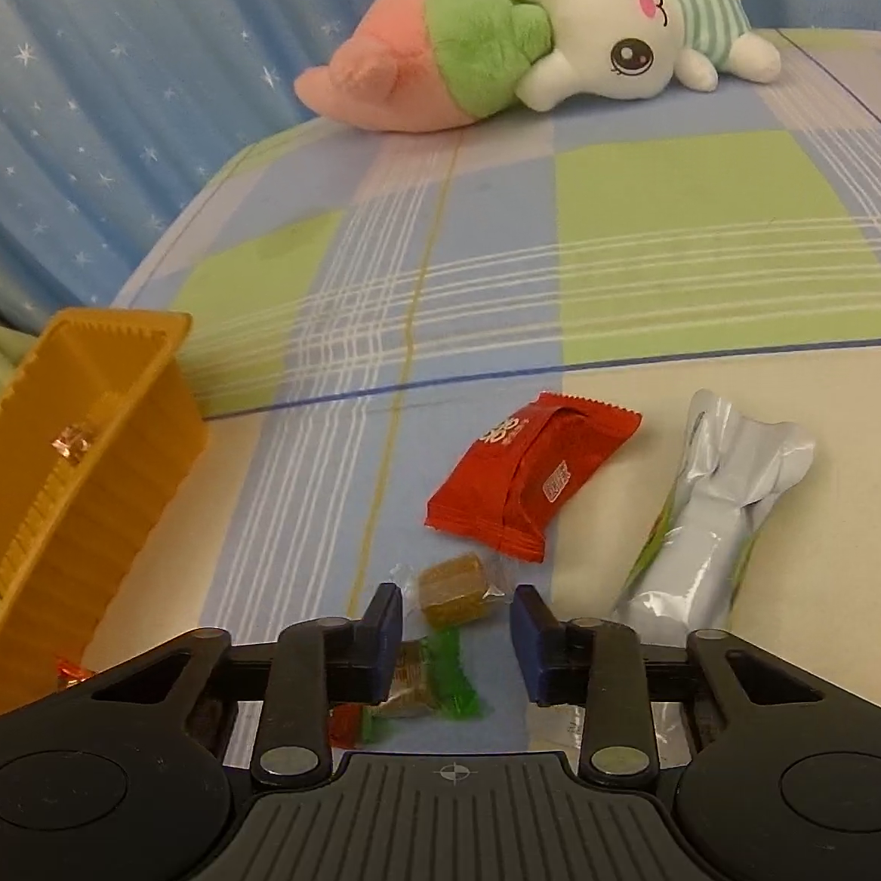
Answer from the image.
Can u tell how long the red packet located at (515, 476) is
Options: 0.028 m | 0.059 m | 0.013 m | 0.006 m

0.059 m

0.078 m wide hole, the red packet located at (515, 476) pass or not
Options: No | Yes

Yes

